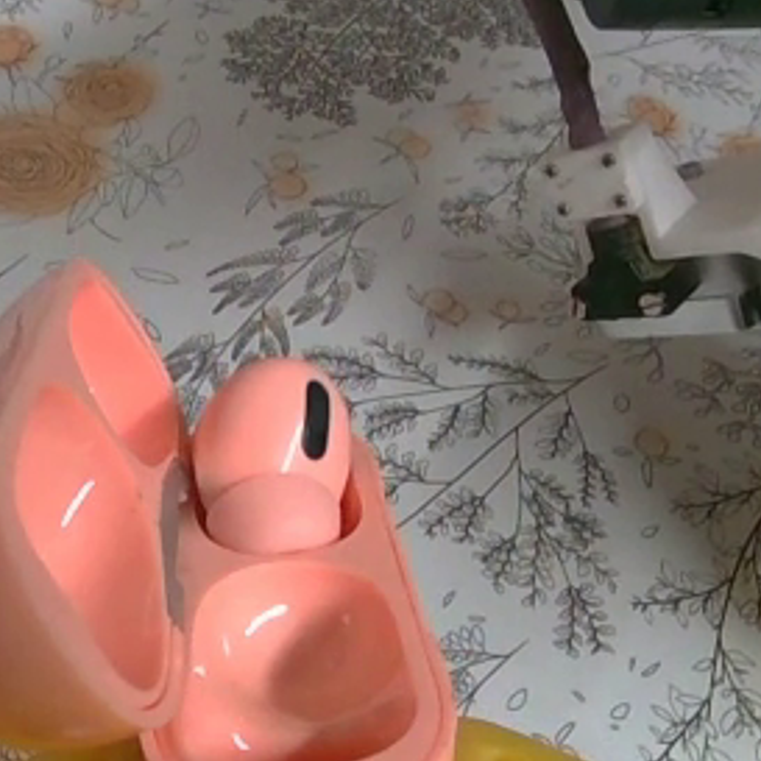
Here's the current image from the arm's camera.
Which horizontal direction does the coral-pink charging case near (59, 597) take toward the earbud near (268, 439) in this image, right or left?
right
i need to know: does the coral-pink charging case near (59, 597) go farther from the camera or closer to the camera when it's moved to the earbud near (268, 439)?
farther
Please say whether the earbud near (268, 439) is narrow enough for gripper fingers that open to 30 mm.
yes
